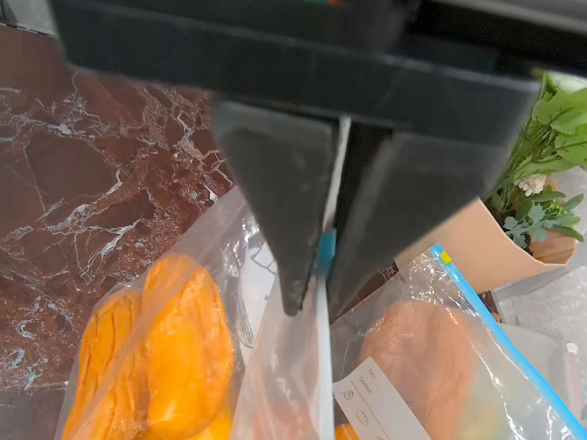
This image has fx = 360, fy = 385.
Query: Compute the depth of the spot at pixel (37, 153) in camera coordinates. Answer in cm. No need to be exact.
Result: ~42 cm.
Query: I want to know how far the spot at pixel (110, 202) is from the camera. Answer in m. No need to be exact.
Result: ~0.42 m.
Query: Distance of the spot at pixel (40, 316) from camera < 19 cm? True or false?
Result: False.
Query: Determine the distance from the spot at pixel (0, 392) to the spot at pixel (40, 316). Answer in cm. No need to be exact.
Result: ~6 cm.
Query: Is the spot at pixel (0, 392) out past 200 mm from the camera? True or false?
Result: True.
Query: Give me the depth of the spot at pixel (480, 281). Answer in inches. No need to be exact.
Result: ~18 in.
